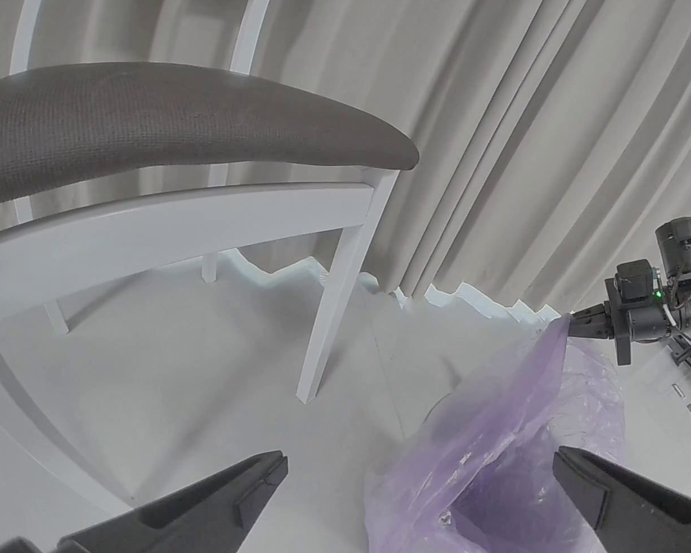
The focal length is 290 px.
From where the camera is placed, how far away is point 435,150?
0.619 meters

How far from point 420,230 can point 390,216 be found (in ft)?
0.295

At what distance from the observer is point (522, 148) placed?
64.0 cm

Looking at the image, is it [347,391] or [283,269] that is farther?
[283,269]

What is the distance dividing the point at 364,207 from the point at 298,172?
38.7cm

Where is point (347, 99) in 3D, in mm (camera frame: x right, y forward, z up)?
(-9, 581, 375)

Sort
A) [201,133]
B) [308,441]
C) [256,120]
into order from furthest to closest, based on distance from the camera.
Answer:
1. [308,441]
2. [256,120]
3. [201,133]

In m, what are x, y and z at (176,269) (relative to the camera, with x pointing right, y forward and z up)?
(-0.412, 0.684, 0.023)

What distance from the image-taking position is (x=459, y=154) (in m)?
0.598

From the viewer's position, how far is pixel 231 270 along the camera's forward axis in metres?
0.739

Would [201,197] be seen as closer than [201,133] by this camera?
No

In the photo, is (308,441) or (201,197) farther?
(308,441)

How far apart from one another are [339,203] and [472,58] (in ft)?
1.808

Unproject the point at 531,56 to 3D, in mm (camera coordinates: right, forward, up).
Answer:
(353, 452, 478)

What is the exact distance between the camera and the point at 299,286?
0.767 metres

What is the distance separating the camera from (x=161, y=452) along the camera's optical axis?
0.363 m

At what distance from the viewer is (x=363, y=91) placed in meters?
0.586

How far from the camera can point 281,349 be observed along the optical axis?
0.589 m

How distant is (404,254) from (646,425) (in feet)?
3.770

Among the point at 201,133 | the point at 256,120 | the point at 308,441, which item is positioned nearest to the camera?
the point at 201,133

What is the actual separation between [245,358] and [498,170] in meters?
0.755

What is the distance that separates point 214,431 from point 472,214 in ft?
2.598

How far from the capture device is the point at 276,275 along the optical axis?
0.775m
